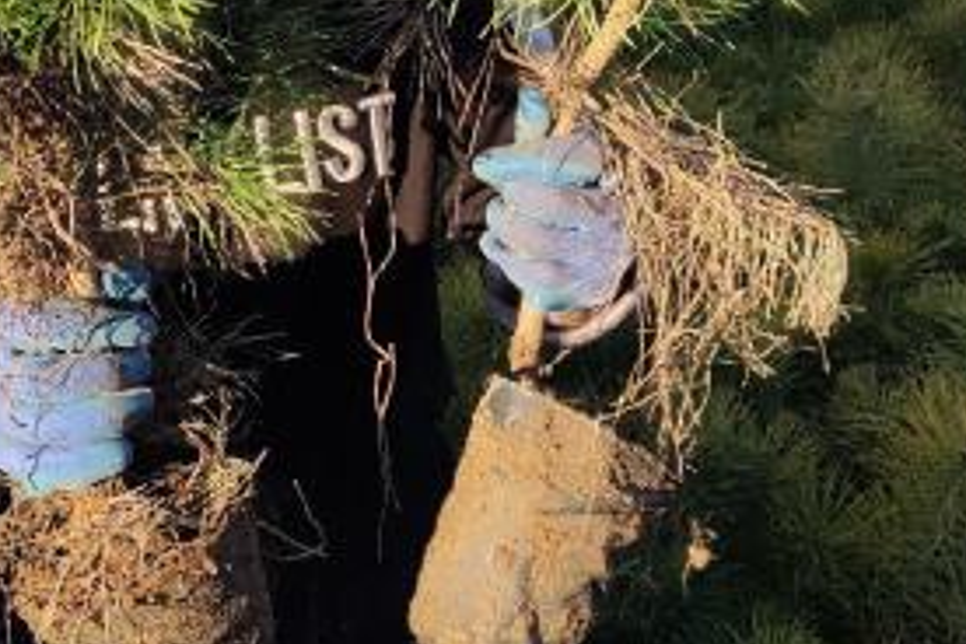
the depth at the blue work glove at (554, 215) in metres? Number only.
1.51
